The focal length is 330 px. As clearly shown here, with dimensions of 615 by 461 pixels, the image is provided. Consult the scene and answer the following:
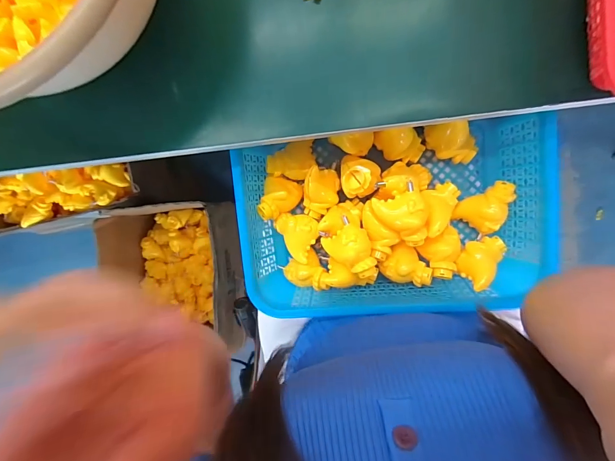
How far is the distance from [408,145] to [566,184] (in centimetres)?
86.2

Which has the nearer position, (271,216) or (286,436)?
(286,436)

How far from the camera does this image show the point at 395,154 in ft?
1.380

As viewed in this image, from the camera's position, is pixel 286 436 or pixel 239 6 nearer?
pixel 286 436

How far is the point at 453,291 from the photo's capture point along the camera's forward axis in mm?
418

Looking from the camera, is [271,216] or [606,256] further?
[606,256]

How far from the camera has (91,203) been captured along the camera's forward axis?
725 millimetres

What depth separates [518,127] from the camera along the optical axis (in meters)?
0.393

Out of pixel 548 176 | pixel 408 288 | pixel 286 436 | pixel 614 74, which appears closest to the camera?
pixel 286 436

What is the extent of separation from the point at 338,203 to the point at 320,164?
62 millimetres

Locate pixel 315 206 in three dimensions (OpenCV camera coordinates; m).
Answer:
(0.011, -0.032, 0.437)

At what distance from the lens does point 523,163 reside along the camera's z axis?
39.5 cm

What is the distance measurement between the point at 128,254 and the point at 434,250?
782 mm

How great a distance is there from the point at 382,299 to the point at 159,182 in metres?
0.640

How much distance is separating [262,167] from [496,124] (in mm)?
303

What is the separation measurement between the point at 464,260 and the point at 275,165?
27.1cm

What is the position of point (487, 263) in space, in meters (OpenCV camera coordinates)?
(0.223, 0.041, 0.413)

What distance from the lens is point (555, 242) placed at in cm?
36.7

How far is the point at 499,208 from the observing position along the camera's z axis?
403 millimetres

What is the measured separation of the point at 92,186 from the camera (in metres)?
0.728

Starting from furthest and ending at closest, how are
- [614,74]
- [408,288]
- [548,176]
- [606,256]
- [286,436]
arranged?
1. [606,256]
2. [408,288]
3. [548,176]
4. [614,74]
5. [286,436]

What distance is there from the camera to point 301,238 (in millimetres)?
428

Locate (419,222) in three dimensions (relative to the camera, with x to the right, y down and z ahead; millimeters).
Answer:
(131, -9, 387)
